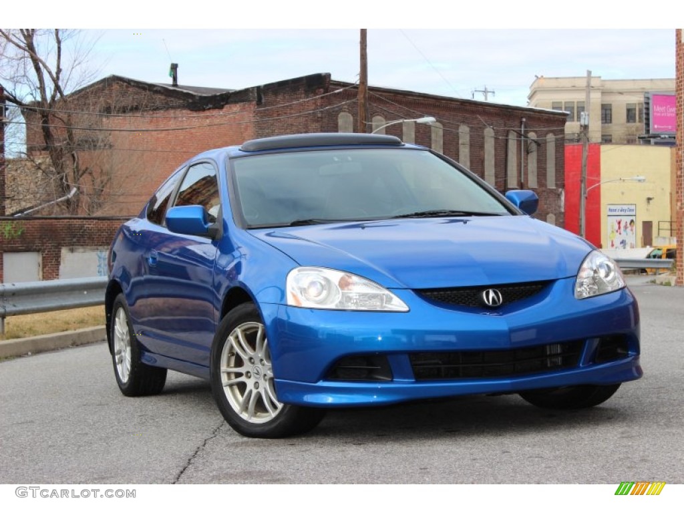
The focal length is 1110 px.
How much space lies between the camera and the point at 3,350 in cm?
1184

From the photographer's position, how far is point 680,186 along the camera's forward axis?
80.4 feet

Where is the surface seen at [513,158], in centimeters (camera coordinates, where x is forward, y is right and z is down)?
(5872, 906, -517)

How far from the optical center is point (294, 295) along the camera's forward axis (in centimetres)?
520

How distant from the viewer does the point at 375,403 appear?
199 inches

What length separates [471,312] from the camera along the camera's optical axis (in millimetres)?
5031

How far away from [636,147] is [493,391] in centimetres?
7483

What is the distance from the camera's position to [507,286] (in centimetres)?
515

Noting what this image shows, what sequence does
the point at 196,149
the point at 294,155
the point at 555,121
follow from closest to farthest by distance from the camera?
the point at 294,155
the point at 196,149
the point at 555,121

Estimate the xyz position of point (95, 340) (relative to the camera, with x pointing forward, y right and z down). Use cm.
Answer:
(1385, -307, 105)

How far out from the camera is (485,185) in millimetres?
6988

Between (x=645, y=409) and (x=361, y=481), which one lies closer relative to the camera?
(x=361, y=481)

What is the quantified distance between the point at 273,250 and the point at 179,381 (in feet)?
11.0

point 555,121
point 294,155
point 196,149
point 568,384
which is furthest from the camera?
point 555,121

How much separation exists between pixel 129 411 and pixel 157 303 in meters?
0.70

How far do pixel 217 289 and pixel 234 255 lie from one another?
0.74 feet

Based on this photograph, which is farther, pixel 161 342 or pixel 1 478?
pixel 161 342

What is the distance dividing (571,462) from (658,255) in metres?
55.2

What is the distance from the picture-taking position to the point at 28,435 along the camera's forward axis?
20.2 feet

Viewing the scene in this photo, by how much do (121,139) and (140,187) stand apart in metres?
2.61

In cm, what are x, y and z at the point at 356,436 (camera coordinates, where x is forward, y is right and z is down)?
(542, 7, 88)

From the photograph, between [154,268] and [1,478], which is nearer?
[1,478]

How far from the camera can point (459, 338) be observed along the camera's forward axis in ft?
16.3
